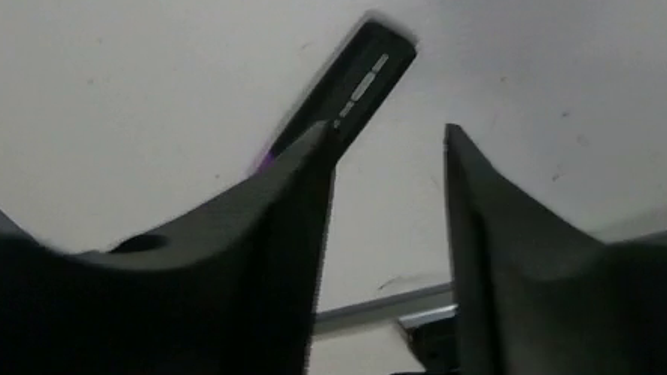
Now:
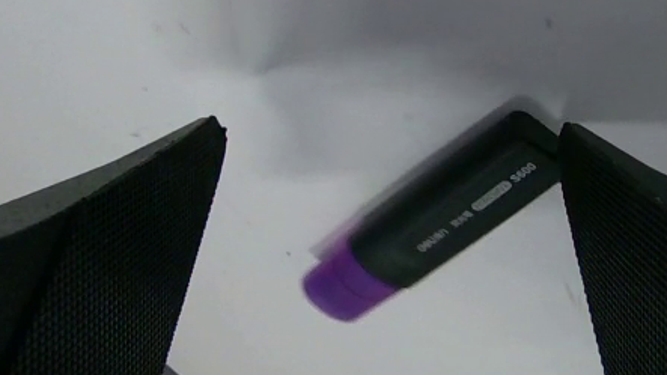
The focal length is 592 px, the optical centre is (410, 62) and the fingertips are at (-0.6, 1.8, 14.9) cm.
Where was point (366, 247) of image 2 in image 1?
[286, 148]
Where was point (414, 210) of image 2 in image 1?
[314, 105]
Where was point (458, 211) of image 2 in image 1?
[343, 102]
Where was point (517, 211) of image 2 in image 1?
[388, 93]
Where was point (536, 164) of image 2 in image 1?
[388, 54]
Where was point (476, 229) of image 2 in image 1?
[360, 115]
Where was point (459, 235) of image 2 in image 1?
[349, 123]
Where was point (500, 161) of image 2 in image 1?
[364, 56]
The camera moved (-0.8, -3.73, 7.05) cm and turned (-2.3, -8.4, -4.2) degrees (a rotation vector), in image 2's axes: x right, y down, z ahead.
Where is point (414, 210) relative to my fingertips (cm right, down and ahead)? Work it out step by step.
Same point in image 1: (314, 105)
Lens distortion: small
Without the rotation = (314, 105) rotated by (2.3, 8.4, 4.2) degrees = (400, 77)
Shift in y = 77 − 210 = -133 px
Pixels from centre = 77 − 62 = 15 px
Depth = (focal length × move down − pixels from centre × move ahead) ÷ shift = (592 × (-3.73) − 15 × 7.05) ÷ (-133) = (-2208.16 − 105.75) ÷ (-133) = -2313.91 ÷ (-133) = 17.4 cm
Right of the camera = (x − centre x) × depth ÷ focal length = (414 − 410) × 17.4 ÷ 592 = 0.1 cm
Down from the camera = (y − centre y) × depth ÷ focal length = (210 − 62) × 17.4 ÷ 592 = 4.3 cm
Offset = (right, down, depth) − fingertips = (0.1, 4.3, 17.4) − (-0.6, 1.8, 14.9) = (0.7, 2.5, 2.5) cm
Between the fingers? no
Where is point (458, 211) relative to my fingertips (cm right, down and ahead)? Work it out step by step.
Same point in image 1: (343, 102)
Lens distortion: small
Without the rotation = (343, 102) rotated by (2.3, 8.4, 4.2) degrees = (428, 76)
Shift in y = 76 − 211 = -135 px
Pixels from centre = 76 − 62 = 14 px
Depth = (focal length × move down − pixels from centre × move ahead) ÷ shift = (592 × (-3.73) − 14 × 7.05) ÷ (-135) = (-2208.16 − 98.7) ÷ (-135) = -2306.86 ÷ (-135) = 17.1 cm
Right of the camera = (x − centre x) × depth ÷ focal length = (458 − 410) × 17.1 ÷ 592 = 1.4 cm
Down from the camera = (y − centre y) × depth ÷ focal length = (211 − 62) × 17.1 ÷ 592 = 4.3 cm
Offset = (right, down, depth) − fingertips = (1.4, 4.3, 17.1) − (-0.6, 1.8, 14.9) = (2.0, 2.5, 2.2) cm
Between the fingers? no
